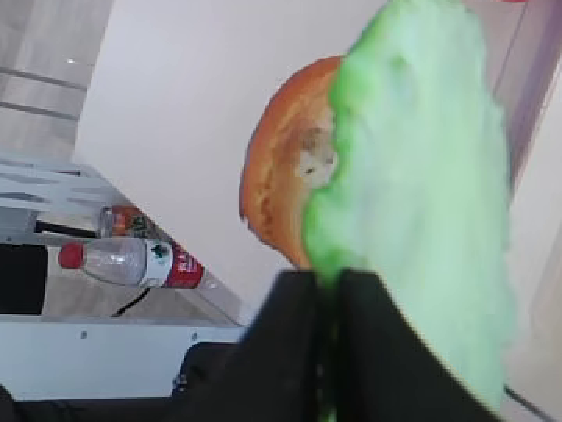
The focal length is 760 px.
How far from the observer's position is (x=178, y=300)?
1.118 meters

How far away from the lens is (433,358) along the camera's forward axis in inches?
3.58

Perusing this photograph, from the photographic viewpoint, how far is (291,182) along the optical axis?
0.946ft

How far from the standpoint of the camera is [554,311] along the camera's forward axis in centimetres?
29.1

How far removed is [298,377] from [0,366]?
824mm

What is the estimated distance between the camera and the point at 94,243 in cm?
99.2

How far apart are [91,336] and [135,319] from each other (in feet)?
0.268

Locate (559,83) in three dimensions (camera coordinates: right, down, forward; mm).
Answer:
(104, -48, 278)

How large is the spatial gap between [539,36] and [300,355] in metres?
0.260

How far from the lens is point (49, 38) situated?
2893mm

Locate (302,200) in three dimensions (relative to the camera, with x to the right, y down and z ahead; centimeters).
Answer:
(0.8, -0.4, 29.3)

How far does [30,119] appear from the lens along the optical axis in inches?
117.93

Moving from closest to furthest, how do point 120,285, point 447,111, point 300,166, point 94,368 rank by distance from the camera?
point 447,111 < point 300,166 < point 94,368 < point 120,285

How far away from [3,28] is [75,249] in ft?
8.285

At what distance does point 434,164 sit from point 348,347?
0.070m

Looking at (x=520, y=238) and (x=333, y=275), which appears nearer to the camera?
(x=333, y=275)

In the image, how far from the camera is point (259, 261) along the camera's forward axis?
0.443 meters

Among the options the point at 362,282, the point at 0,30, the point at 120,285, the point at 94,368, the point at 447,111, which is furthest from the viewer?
the point at 0,30

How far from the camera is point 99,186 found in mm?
1223

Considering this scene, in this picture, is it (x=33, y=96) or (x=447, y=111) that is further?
(x=33, y=96)

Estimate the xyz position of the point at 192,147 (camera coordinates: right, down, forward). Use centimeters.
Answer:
(-6.0, -4.3, 51.8)

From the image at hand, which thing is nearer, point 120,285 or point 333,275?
point 333,275

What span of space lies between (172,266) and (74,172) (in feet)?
0.856
